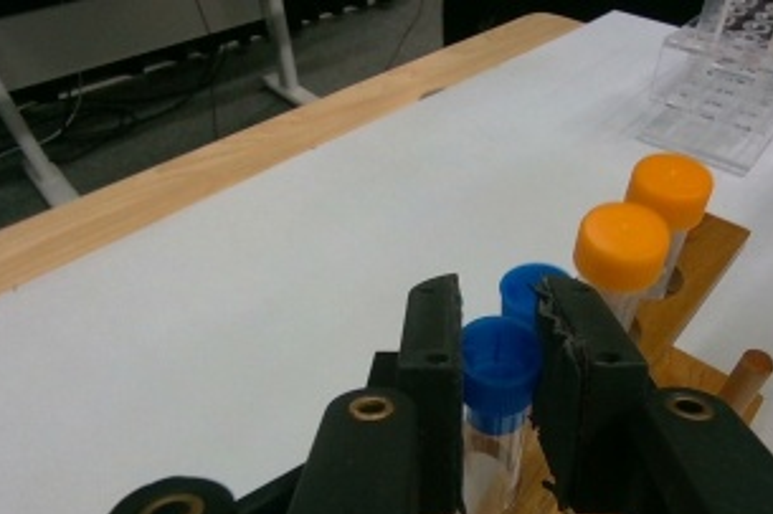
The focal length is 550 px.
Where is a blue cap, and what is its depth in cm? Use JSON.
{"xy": [500, 345], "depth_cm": 9.0}
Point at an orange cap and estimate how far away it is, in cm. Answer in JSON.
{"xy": [622, 236], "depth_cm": 12.6}
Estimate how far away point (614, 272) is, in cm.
12.5
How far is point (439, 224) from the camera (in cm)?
33.3
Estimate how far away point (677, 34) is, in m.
0.363
